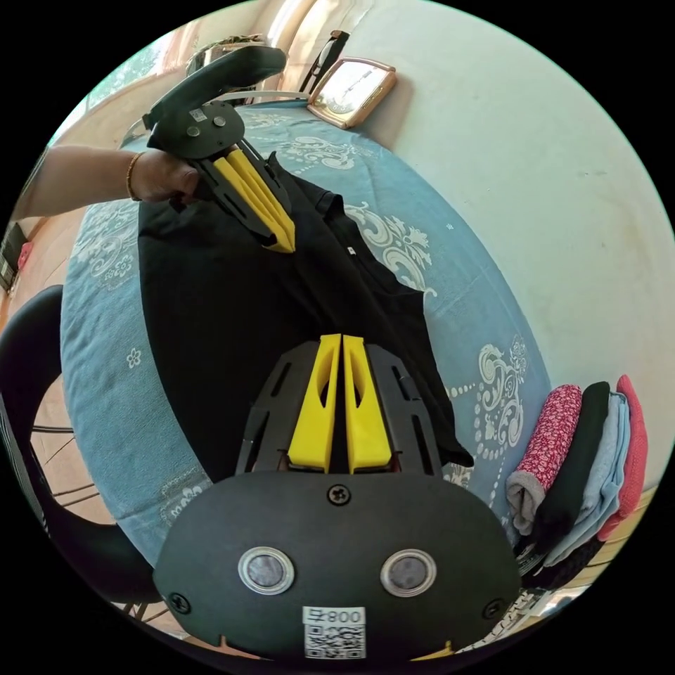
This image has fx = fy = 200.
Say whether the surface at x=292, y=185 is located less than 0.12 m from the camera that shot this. no
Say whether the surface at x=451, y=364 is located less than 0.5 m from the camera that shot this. yes
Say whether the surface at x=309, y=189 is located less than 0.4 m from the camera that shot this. yes
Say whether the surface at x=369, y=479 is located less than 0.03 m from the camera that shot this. no
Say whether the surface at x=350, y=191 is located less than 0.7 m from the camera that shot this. yes
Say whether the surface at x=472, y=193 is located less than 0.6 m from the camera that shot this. yes
